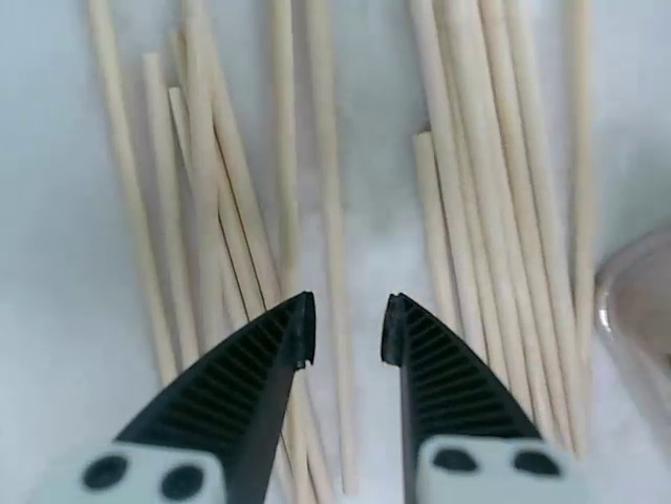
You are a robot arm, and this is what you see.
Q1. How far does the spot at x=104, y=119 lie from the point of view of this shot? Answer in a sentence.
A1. Along the camera's viewing axis, the spot at x=104, y=119 is 5.6 inches out.

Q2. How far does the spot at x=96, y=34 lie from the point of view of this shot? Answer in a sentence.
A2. Along the camera's viewing axis, the spot at x=96, y=34 is 5.3 inches out.

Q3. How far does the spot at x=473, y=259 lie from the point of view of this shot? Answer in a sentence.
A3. Along the camera's viewing axis, the spot at x=473, y=259 is 6.1 inches out.

